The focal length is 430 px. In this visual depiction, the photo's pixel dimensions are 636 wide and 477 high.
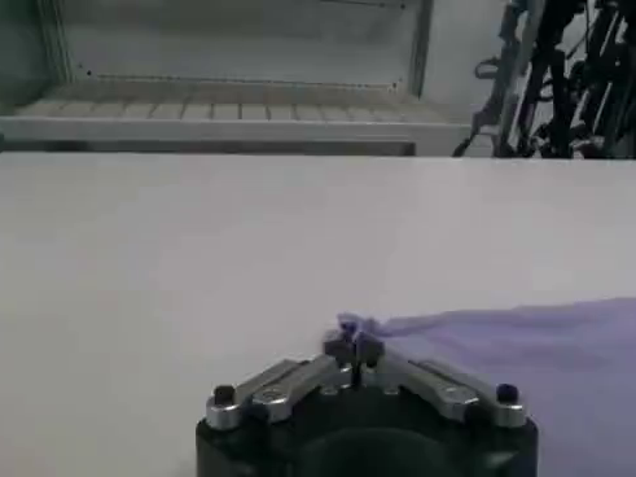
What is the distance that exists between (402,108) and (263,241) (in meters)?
0.815

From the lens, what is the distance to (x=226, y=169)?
0.444 meters

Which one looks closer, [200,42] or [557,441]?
[557,441]

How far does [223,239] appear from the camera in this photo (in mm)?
323

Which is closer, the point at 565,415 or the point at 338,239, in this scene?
the point at 565,415

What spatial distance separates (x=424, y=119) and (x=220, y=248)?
76.5 centimetres

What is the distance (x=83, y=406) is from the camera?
0.190 meters

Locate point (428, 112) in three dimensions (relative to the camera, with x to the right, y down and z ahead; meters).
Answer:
(0.263, -0.301, 1.016)

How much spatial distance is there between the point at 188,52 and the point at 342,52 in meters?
0.399

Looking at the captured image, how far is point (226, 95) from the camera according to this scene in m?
1.017

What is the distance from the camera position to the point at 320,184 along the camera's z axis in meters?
0.422

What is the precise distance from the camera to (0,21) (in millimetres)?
820

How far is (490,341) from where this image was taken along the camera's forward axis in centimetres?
24.2

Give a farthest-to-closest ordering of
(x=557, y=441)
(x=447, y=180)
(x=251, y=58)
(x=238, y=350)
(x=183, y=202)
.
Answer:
(x=251, y=58)
(x=447, y=180)
(x=183, y=202)
(x=238, y=350)
(x=557, y=441)

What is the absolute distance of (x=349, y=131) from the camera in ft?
2.887

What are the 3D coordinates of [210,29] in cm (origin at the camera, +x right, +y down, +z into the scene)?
(-26.8, -52.1, 107.2)

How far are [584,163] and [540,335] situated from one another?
0.392m
